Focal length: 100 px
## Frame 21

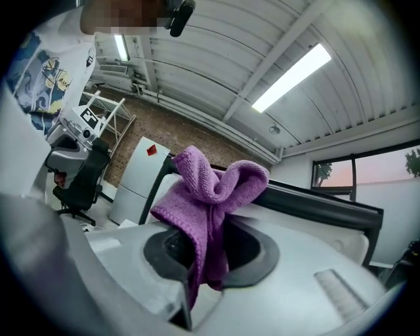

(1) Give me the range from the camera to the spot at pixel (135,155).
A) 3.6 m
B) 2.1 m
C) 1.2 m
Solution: C
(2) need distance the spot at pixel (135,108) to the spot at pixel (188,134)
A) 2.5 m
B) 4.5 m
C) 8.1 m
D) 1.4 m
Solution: D
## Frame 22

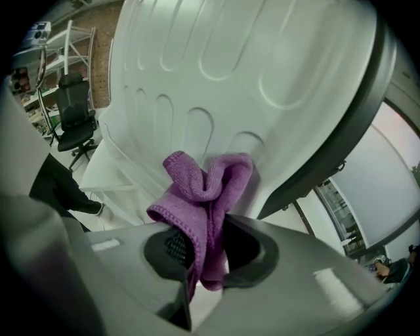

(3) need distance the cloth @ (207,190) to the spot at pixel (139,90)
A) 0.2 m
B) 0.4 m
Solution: A
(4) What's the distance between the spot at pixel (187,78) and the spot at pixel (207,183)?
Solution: 0.1 m
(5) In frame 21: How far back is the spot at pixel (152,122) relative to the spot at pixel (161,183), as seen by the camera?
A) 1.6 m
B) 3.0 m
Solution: A
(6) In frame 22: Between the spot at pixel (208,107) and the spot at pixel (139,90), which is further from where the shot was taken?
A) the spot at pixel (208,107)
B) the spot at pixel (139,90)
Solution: B
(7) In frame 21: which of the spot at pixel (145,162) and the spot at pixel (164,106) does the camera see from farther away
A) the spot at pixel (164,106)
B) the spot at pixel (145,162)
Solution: A
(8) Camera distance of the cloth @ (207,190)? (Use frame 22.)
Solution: 0.1 m
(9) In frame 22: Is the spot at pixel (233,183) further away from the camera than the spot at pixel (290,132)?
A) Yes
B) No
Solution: A
